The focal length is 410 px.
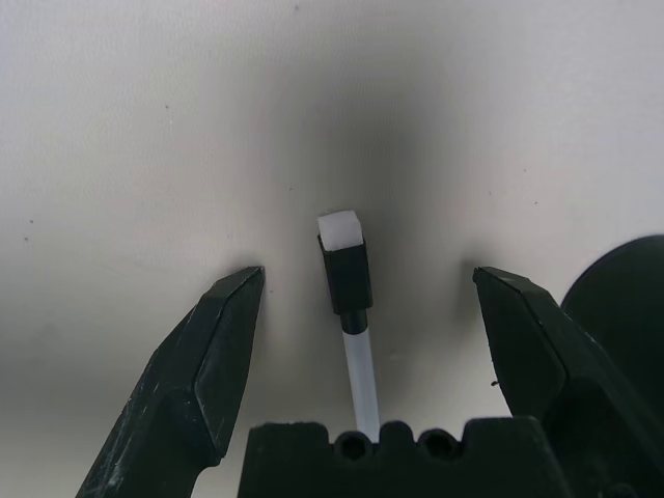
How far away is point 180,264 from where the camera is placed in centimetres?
12.0

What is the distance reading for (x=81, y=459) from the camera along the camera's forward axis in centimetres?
15.4

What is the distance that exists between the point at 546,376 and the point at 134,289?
11.0 cm

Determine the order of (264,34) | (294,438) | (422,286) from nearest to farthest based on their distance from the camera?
(294,438) → (264,34) → (422,286)

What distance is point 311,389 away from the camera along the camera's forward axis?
0.518 ft

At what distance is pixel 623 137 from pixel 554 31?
0.044 m

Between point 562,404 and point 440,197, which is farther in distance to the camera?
point 440,197

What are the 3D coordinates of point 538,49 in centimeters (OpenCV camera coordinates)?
(5.6, -5.3, 10.8)

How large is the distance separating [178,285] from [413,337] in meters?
0.085

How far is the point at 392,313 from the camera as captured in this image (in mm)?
146

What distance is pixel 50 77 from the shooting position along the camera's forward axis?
0.298ft

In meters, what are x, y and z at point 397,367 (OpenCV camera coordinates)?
(0.028, 0.046, 0.161)

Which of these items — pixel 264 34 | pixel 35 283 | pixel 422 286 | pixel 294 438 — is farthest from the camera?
pixel 422 286

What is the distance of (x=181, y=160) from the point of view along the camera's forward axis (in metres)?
0.105

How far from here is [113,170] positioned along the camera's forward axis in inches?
4.07

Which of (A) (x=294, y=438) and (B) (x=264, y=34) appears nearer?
(A) (x=294, y=438)

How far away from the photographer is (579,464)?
7.7 centimetres

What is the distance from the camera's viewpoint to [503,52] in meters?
0.106

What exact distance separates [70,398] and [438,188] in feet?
0.459

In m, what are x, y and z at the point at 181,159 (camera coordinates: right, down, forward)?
(-0.037, -0.023, 0.105)

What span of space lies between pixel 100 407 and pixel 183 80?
115mm

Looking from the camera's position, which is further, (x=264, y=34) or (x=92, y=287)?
(x=92, y=287)

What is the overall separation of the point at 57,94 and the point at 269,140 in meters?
0.049
